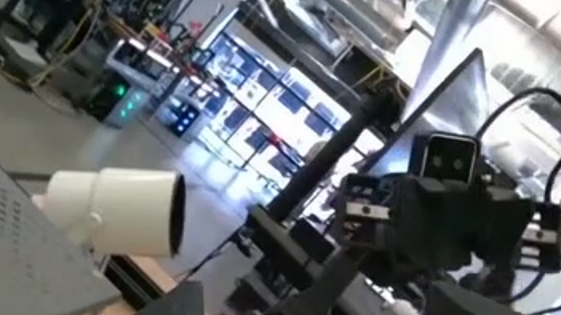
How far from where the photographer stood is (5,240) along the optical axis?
14.13 inches

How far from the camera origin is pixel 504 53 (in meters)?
4.026

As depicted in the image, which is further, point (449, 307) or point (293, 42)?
point (293, 42)

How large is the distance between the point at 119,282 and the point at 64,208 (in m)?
0.182

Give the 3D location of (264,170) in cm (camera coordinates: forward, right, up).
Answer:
(511.7, -16.2, -13.6)

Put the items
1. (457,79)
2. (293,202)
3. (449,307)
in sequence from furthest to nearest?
(293,202) > (457,79) > (449,307)

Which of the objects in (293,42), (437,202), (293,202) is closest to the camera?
(437,202)

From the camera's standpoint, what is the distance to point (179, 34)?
17.543 feet

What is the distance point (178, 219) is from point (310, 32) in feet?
16.096

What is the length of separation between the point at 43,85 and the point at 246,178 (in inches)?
78.78

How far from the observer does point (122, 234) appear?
0.585m

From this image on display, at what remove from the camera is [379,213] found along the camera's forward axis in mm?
405

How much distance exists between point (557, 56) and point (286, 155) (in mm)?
2394

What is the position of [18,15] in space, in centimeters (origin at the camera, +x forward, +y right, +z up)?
(441.4, -220.8, 118.8)

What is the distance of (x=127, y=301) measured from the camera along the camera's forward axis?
2.324ft

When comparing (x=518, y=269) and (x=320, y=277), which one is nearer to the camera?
(x=518, y=269)

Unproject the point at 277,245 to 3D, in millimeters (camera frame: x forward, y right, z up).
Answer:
(1118, -8, -193)

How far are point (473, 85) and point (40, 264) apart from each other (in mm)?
966

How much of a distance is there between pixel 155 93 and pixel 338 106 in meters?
1.849

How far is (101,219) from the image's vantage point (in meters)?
0.579

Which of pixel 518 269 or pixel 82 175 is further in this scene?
pixel 82 175

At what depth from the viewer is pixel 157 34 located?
5.307m

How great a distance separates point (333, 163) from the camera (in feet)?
3.967
